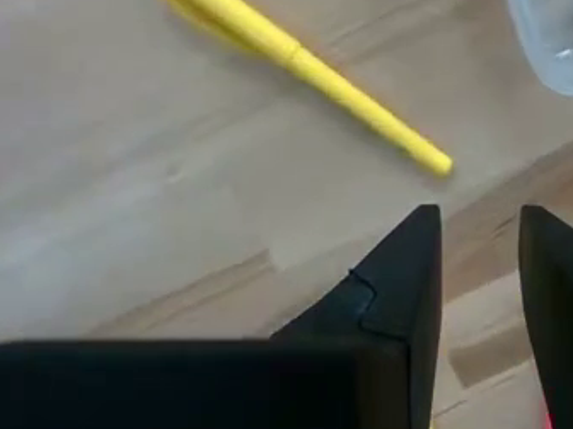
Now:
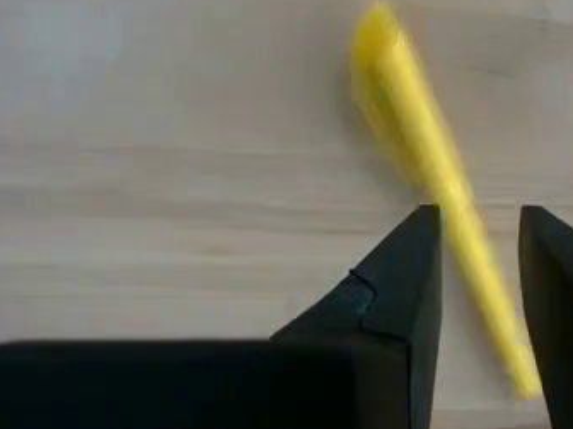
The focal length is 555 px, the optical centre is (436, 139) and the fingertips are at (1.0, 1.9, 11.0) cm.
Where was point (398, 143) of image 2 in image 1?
[223, 32]
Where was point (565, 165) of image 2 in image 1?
out of view
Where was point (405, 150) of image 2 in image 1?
[236, 36]
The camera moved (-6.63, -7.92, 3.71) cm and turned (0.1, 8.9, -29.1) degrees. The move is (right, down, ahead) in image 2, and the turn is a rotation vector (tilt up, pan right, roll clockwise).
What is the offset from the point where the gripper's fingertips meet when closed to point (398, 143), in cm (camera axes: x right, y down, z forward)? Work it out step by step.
Same point in image 1: (223, 32)
Lens distortion: small
With the camera's turn undone = (223, 32) rotated by (-0.1, -8.9, 29.1) degrees = (208, -92)
Disparity in y = -92 - 143 = -235 px
Pixels from centre = -92 - 139 = -231 px
Depth = (focal length * move down - pixels from centre * move ahead) / disparity = (555 * (-7.92) - (-231) * 3.71) / (-235) = (-4395.6 - (-857.01)) / (-235) = -3538.59 / (-235) = 15.1 cm
Right of the camera = (x - centre x) * depth / focal length = (398 - 436) * 15.1 / 555 = -1.0 cm
Down from the camera = (y - centre y) * depth / focal length = (143 - 139) * 15.1 / 555 = 0.1 cm
From the fingertips = (right, down, depth) - fingertips = (-1.0, 0.1, 15.1) - (1.0, 1.9, 11.0) = (-2.0, -1.8, 4.1) cm
Between the fingers? no
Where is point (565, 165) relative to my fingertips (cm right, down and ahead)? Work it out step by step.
Same point in image 1: out of view, so can't triangulate
Depth by eye ~ 16.7 cm
Right of the camera = (x - centre x) * depth / focal length = (565 - 436) * 16.7 / 555 = 3.9 cm
Down from the camera = (y - centre y) * depth / focal length = (165 - 139) * 16.7 / 555 = 0.8 cm
From the fingertips = (right, down, depth) - fingertips = (3.9, 0.8, 16.7) - (1.0, 1.9, 11.0) = (2.9, -1.1, 5.7) cm
Between the fingers? no
